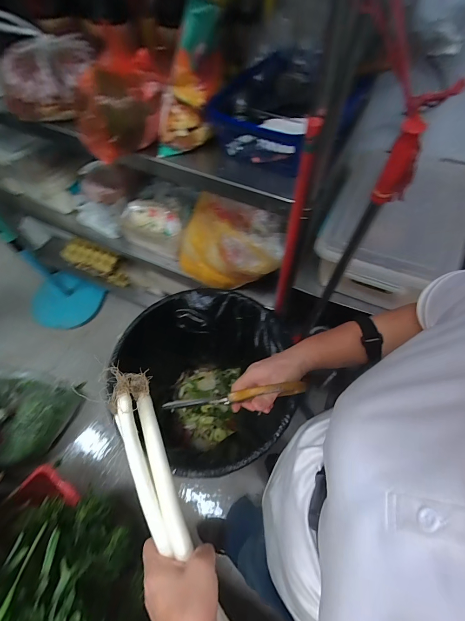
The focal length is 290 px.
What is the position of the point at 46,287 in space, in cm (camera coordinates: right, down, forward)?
(-113.0, -13.7, 175.1)

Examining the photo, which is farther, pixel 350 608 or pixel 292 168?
pixel 292 168

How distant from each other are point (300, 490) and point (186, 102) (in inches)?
28.33

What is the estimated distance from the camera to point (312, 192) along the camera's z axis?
0.549 m

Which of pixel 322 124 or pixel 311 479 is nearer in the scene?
pixel 311 479

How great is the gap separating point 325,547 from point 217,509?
1.175 m

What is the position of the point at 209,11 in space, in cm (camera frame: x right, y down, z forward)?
(-3.9, -49.6, 47.8)

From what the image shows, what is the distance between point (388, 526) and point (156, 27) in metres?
1.116

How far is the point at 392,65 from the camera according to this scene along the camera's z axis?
0.589 m

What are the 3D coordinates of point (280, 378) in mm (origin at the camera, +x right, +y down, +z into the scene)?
(66, 95, 401)

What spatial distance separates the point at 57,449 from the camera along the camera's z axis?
1.453 meters

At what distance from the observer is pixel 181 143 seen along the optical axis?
0.659 m

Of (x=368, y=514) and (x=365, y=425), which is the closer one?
(x=368, y=514)

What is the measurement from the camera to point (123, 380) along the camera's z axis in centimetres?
36.7

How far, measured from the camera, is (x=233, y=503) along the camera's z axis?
1201mm

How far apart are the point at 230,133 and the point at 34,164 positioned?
98.9 centimetres

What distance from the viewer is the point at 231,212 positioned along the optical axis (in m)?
0.856

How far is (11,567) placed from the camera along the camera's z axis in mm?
457

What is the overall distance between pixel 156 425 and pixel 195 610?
180mm

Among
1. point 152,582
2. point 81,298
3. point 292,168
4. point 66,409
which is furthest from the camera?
point 81,298

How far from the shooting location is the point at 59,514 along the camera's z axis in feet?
2.508

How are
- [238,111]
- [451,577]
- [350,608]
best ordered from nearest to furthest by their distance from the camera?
[451,577], [350,608], [238,111]

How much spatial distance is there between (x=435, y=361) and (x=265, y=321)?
617mm
